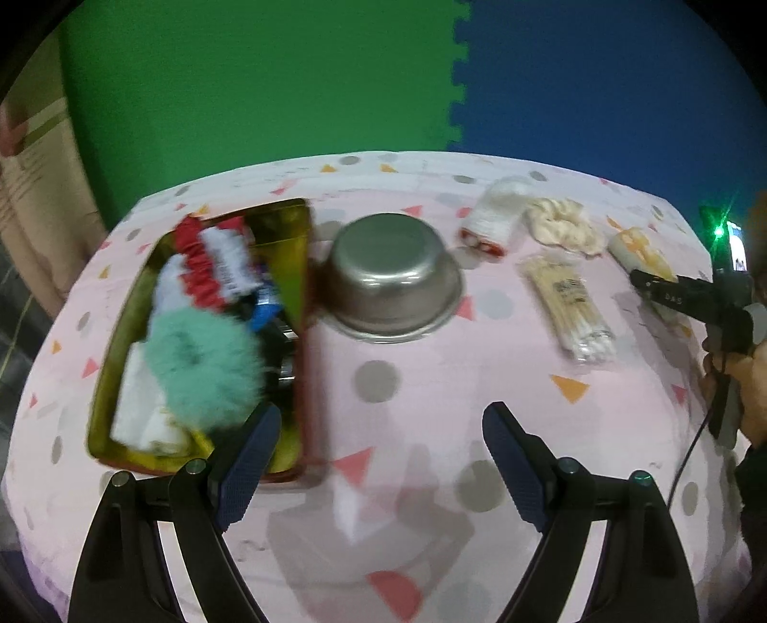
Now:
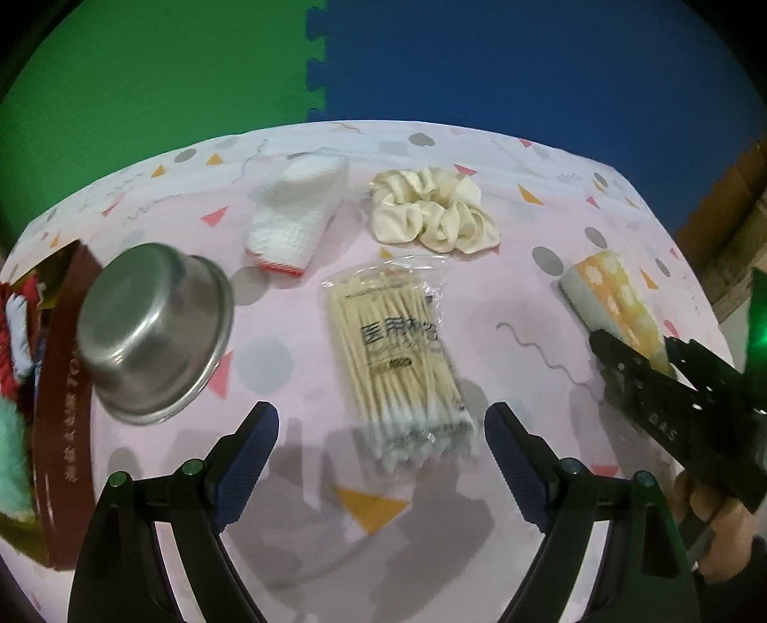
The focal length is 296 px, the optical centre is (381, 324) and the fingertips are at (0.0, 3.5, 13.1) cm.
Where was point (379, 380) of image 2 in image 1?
[571, 308]
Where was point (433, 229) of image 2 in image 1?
[571, 238]
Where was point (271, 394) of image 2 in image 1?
[505, 320]
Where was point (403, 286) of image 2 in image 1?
[566, 266]
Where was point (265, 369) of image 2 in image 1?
[497, 306]
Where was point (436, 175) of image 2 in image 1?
[570, 204]
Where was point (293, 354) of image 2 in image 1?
[512, 300]
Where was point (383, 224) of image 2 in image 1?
[542, 231]
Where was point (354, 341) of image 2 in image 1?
[551, 291]
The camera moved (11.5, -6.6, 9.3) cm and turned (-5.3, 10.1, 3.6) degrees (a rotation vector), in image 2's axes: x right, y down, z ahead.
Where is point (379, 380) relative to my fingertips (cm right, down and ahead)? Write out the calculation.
Same point in image 1: (571, 308)
Lens distortion: too large to triangulate
Depth by eye ≈ 13.2 cm
Right of the camera = (x - centre x) · depth / focal length = (379 - 381) · 13.2 / 296 = -0.1 cm
Down from the camera = (y - centre y) · depth / focal length = (380 - 324) · 13.2 / 296 = 2.5 cm
From the fingertips = (right, down, depth) - fingertips = (-0.1, 2.5, 13.2) - (0.0, 3.5, 13.1) = (-0.1, -1.0, 0.1) cm
Would the fingertips close on that exact spot? yes
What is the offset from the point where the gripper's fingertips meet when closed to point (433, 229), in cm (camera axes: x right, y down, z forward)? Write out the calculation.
Same point in image 1: (571, 238)
Lens distortion: too large to triangulate
Depth by eye ≈ 19.2 cm
Right of the camera ≈ 3.5 cm
Down from the camera ≈ -6.5 cm
From the fingertips = (right, down, depth) - fingertips = (3.5, -6.5, 19.2) - (0.0, 3.5, 13.1) = (3.5, -10.0, 6.1) cm
Would the fingertips close on that exact spot? no
